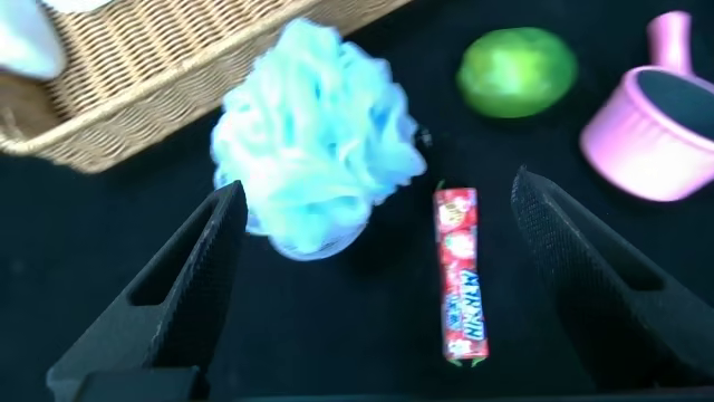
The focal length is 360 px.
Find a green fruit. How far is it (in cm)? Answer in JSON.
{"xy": [517, 73], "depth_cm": 24.4}
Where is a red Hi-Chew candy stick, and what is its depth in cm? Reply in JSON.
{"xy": [454, 200], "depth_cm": 27.6}
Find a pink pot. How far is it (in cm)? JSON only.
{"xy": [648, 134], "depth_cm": 22.5}
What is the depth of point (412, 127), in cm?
23.7
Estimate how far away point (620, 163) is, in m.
0.245
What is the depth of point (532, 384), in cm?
26.9
